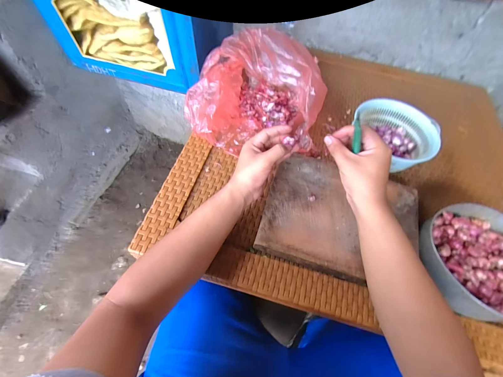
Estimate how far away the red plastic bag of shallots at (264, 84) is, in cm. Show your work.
Edge pixels: (186, 92), (326, 92)
Actual size ~ 33.0 cm
Size in the image = 326 - 186 = 140 px
Focal length ~ 250 px
Depth = focal length * actual size / size in the image = 250 * 33.0 / 140 = 58.9 cm
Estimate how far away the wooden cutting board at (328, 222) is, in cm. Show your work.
Edge pixels: (265, 200), (418, 248)
Actual size ~ 31.2 cm
Size in the image = sqrt((418 - 265)**2 + (248 - 200)**2) = 160 px
Depth = focal length * actual size / size in the image = 250 * 31.2 / 160 = 48.8 cm
